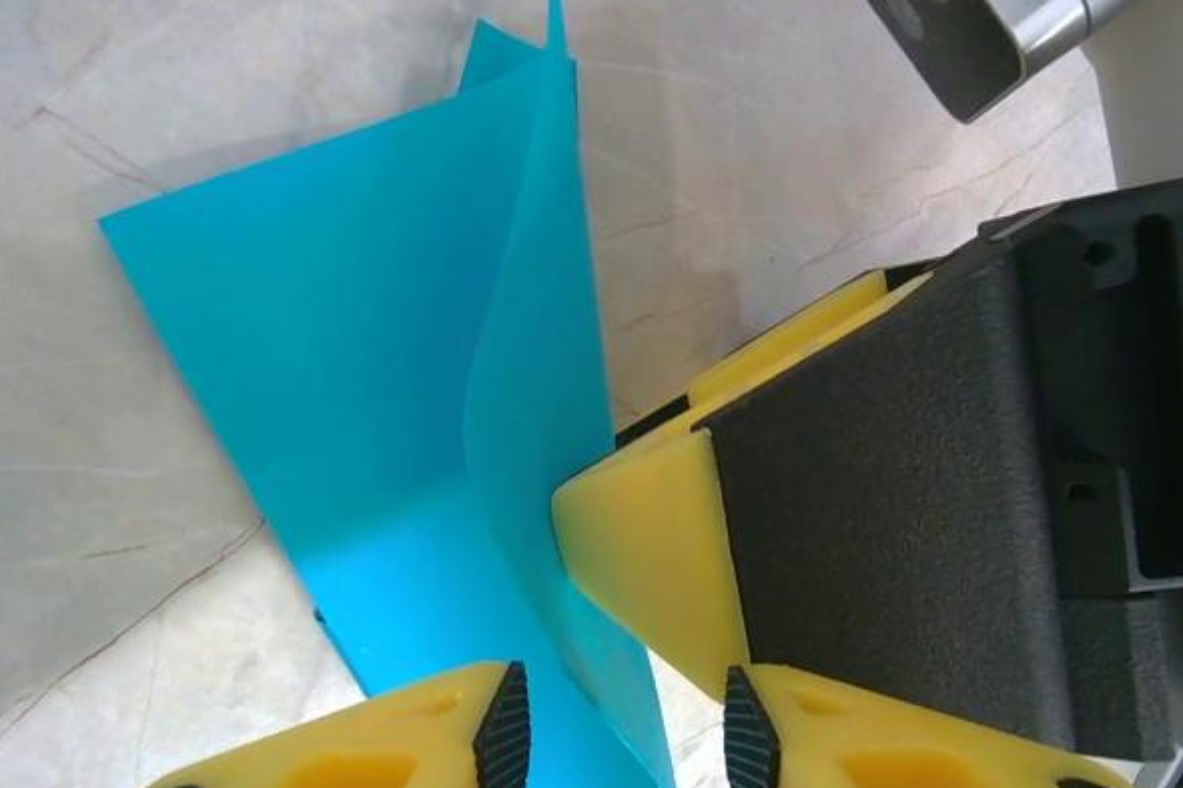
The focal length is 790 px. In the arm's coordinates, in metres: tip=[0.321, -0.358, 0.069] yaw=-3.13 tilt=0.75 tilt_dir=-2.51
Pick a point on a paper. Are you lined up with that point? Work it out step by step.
Paper: pixel (351, 321)
Going straight down, the gripper lands at: (451, 607)
Gap right in the picture ≈ -0.015 m
Gap up in the picture ≈ 0.046 m
Picture right, in the arm's axes = (cos(yaw), sin(yaw)) = (cos(-3.13), sin(-3.13)) = (-1.000, -0.012)
Picture up, in the arm's axes = (-sin(yaw), cos(yaw)) = (0.012, -1.000)
Move = gap right × picture right + gap up × picture up = -0.015 × (-1.000, -0.012) + 0.046 × (0.012, -1.000) = (0.016, -0.046) m
Goal = tip + move = (0.321, -0.358) + (0.016, -0.046) = (0.337, -0.404) m
Length of the move = √(0.016² + (-0.046)²) = 0.049 m
Lined up (within 0.02 m)? 0.049 ≥ 0.02, so no
